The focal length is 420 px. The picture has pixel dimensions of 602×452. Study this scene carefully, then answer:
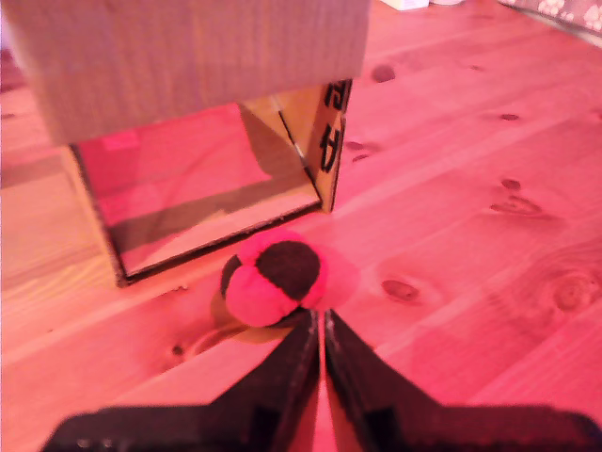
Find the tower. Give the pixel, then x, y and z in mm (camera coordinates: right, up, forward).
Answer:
[187,56], at (-48, 71, 176)

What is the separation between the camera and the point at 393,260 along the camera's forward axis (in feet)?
0.908

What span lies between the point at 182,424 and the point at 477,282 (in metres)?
0.248

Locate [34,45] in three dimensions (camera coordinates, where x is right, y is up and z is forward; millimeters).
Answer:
(-92, 63, 144)

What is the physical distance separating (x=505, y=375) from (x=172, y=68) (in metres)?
0.222

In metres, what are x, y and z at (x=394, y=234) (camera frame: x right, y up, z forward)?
(0.063, -0.004, 0.293)

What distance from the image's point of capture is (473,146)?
0.371 m

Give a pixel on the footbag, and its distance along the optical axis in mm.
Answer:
(275, 277), 212 mm

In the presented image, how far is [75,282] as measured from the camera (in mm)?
250

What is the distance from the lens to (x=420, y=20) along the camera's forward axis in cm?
55.8

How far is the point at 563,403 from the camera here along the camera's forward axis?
218 millimetres

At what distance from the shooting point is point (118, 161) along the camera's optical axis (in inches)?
10.31

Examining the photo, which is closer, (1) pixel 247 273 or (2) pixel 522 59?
(1) pixel 247 273

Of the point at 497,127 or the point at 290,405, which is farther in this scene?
the point at 497,127

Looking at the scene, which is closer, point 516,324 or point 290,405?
point 290,405

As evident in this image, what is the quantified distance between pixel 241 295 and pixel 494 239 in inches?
7.26

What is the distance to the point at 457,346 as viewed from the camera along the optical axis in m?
0.237

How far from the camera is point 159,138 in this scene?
0.907ft

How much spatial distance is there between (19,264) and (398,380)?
0.255m
